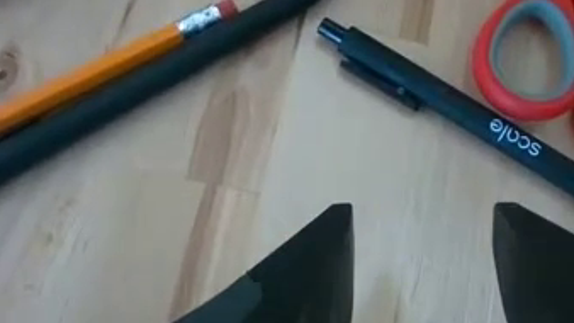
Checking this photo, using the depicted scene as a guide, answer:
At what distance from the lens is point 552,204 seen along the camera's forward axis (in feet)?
0.54

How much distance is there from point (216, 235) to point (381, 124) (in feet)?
0.20

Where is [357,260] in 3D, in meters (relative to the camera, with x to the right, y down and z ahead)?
(0.021, 0.029, 0.160)

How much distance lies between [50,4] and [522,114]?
0.15 metres

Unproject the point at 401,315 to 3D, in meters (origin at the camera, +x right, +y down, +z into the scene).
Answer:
(0.033, 0.044, 0.155)

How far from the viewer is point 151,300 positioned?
157 mm

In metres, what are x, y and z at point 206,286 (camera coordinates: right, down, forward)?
(-0.021, 0.034, 0.158)

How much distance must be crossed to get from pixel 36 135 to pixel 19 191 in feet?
0.05

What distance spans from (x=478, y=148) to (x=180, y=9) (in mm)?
107

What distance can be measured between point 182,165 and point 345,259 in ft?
0.29

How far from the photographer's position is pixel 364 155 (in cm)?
17.0

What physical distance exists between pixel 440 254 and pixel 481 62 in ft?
0.21

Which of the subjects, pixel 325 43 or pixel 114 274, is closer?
pixel 114 274

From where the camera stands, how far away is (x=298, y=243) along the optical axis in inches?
3.40

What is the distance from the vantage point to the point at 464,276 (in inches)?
6.25

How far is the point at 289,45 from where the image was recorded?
0.18 m

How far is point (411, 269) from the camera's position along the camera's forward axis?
6.27 inches

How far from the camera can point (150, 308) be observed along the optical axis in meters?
0.16

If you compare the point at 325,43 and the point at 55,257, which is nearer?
the point at 55,257

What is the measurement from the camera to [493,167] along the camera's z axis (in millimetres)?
169
